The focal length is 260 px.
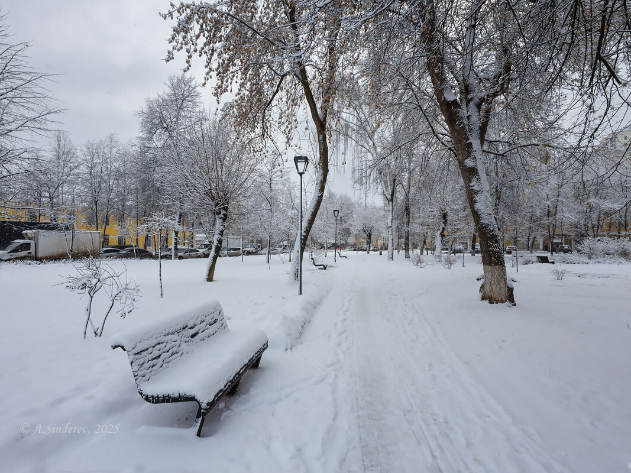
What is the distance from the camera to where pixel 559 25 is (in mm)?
4399

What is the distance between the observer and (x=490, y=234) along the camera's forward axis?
19.8 ft

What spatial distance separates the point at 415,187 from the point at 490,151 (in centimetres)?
444

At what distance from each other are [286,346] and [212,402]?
2013 millimetres

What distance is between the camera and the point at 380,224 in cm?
4452

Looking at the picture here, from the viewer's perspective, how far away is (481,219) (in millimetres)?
6092

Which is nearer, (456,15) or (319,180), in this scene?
(456,15)

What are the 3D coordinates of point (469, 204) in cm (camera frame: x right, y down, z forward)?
(365, -77, 625)

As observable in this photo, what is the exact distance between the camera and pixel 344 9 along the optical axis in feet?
12.6

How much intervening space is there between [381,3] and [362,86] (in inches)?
85.0

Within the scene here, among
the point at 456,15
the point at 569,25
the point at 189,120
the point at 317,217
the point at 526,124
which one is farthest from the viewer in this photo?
the point at 317,217

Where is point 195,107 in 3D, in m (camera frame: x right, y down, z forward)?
(-9.96, -10.64, 21.09)

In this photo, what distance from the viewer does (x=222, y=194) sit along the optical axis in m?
9.59

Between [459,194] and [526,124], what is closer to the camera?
[526,124]

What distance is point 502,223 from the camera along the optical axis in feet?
42.0

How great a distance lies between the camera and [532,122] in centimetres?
704

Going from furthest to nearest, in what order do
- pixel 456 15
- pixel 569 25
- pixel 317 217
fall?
pixel 317 217
pixel 456 15
pixel 569 25

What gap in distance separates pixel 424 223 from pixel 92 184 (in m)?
29.3

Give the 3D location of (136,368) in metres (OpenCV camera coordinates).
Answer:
(-1.41, 1.03, 1.99)

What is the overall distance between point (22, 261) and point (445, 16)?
2292 cm

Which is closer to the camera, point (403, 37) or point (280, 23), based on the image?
point (403, 37)

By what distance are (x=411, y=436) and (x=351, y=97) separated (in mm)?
8129

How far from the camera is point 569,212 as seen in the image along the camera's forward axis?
20.2 m
